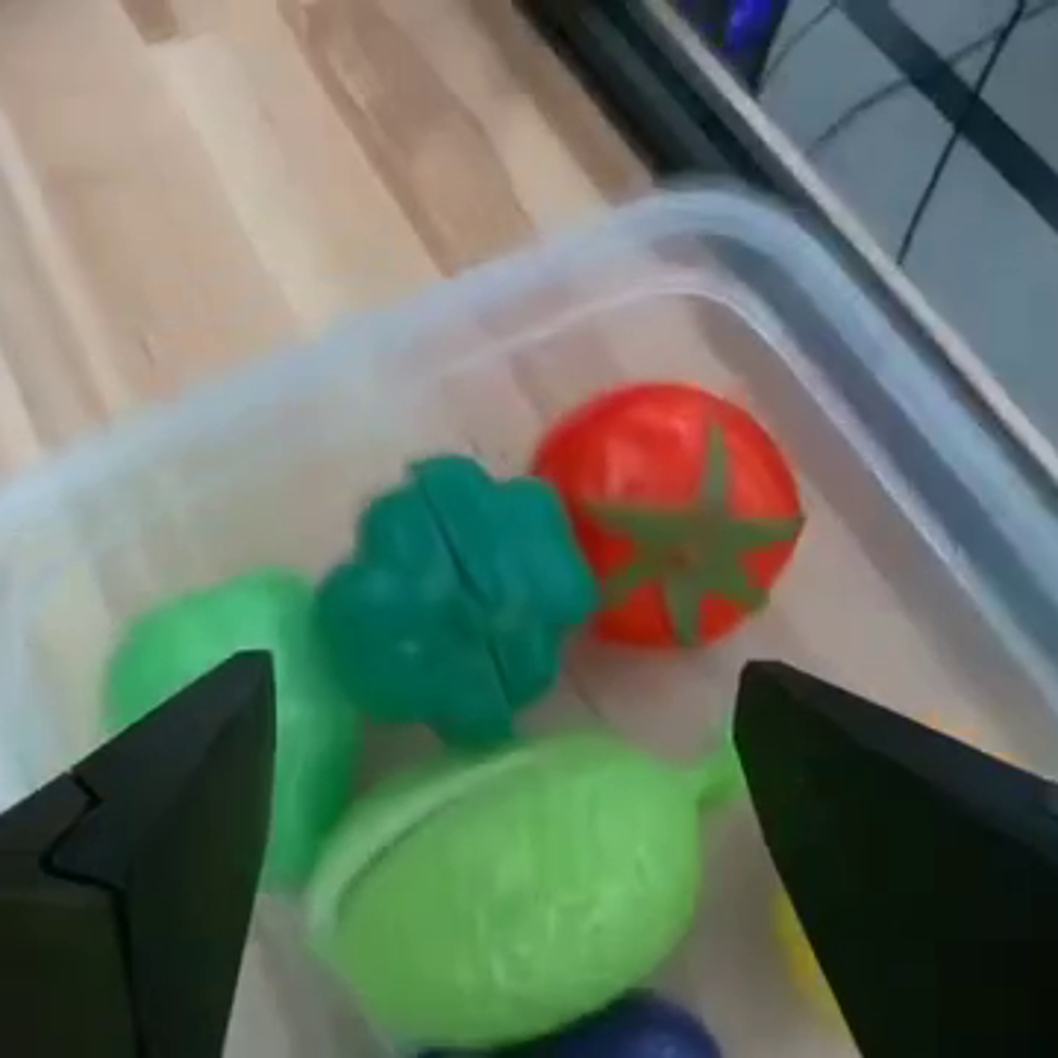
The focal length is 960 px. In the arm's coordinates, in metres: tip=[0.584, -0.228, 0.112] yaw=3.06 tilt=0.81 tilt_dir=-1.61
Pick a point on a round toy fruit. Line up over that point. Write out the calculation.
Round toy fruit: pixel (506, 880)
Where the gripper would land: (485, 794)
Offset right in the picture ≈ 0.003 m
Offset up in the picture ≈ -0.014 m
Picture right, in the arm's axes = (cos(yaw), sin(yaw)) = (cos(3.06), sin(3.06)) = (-0.997, 0.082)
Picture up, in the arm's axes = (-sin(yaw), cos(yaw)) = (-0.082, -0.997)
Move = offset right × picture right + offset up × picture up = 0.003 × (-0.997, 0.082) + (-0.014) × (-0.082, -0.997) = (-0.002, 0.014) m
New position = tip + move = (0.584, -0.228) + (-0.002, 0.014) = (0.582, -0.214) m
Distance to move = √((-0.002)² + 0.014²) = 0.014 m
Lined up before the move (within 0.02 m)? 0.014 < 0.02, so yes
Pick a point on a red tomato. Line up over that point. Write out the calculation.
Red tomato: pixel (662, 465)
Where the gripper would land: (485, 794)
Offset right in the picture ≈ 0.034 m
Offset up in the picture ≈ 0.058 m
Picture right, in the arm's axes = (cos(yaw), sin(yaw)) = (cos(3.06), sin(3.06)) = (-0.997, 0.082)
Picture up, in the arm's axes = (-sin(yaw), cos(yaw)) = (-0.082, -0.997)
Move = offset right × picture right + offset up × picture up = 0.034 × (-0.997, 0.082) + 0.058 × (-0.082, -0.997) = (-0.039, -0.055) m
New position = tip + move = (0.584, -0.228) + (-0.039, -0.055) = (0.545, -0.283) m
Distance to move = √((-0.039)² + (-0.055)²) = 0.067 m
Lined up before the move (within 0.02 m)? 0.067 ≥ 0.02, so no
